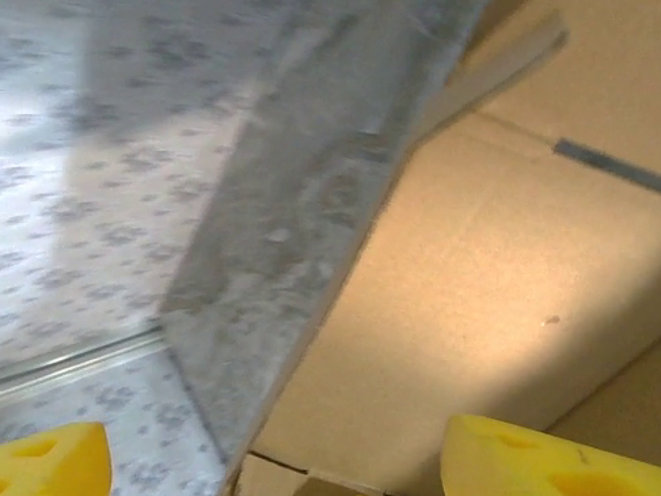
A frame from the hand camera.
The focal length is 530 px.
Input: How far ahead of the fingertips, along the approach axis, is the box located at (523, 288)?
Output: 0.139 meters
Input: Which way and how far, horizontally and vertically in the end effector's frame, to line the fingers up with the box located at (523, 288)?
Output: Right by 0.114 meters, then down by 0.048 meters
